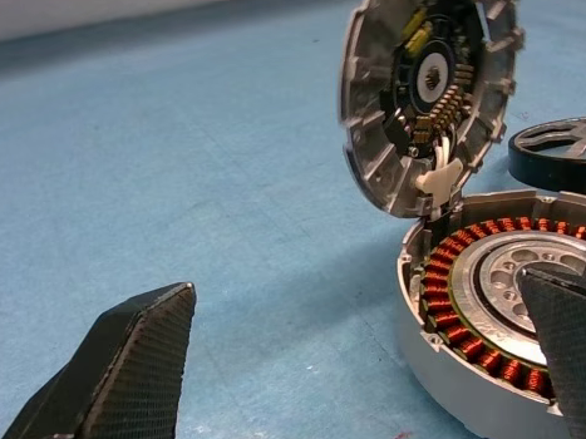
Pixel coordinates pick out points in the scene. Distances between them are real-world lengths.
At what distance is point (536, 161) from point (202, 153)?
163 millimetres

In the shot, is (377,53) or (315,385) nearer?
(377,53)

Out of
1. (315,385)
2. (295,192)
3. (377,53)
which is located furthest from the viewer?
(295,192)

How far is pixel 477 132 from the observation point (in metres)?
0.162

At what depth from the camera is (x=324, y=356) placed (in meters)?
0.159

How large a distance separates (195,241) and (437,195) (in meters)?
0.102

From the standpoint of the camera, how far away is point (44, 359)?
0.534 ft

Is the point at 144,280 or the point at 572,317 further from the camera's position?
the point at 144,280

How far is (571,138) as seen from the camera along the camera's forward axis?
0.747 feet

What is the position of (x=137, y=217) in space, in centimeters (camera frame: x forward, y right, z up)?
(22.3, -6.9, 0.1)

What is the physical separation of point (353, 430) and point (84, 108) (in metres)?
0.264

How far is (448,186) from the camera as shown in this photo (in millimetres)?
159

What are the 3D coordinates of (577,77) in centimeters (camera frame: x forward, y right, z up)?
(34.9, 20.4, 10.2)

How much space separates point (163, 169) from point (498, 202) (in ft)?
0.531

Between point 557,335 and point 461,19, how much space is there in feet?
0.318

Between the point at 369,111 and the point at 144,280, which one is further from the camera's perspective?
the point at 144,280

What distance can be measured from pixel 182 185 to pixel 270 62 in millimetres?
173

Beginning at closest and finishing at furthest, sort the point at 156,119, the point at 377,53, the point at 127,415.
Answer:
1. the point at 127,415
2. the point at 377,53
3. the point at 156,119

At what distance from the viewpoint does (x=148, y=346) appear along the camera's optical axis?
80 mm

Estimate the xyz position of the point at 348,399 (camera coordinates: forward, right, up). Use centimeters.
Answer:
(14.6, 1.6, -5.3)

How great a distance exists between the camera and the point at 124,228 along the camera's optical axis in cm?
21.8

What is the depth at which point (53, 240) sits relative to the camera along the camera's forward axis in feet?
0.698

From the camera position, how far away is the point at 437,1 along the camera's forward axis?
0.135 metres
